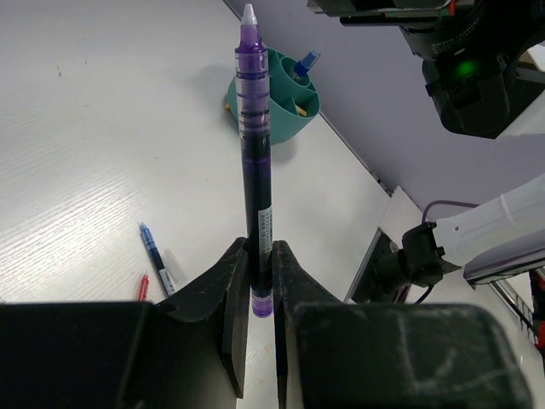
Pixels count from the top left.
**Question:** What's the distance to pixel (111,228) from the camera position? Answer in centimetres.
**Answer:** 36.9cm.

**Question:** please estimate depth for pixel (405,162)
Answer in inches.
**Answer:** 31.5in.

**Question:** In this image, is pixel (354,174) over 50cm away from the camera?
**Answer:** Yes.

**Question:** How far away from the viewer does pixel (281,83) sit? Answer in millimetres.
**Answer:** 535mm.

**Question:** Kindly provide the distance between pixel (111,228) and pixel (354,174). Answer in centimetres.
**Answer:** 52.9cm.

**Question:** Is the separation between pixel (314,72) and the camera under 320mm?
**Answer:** No.

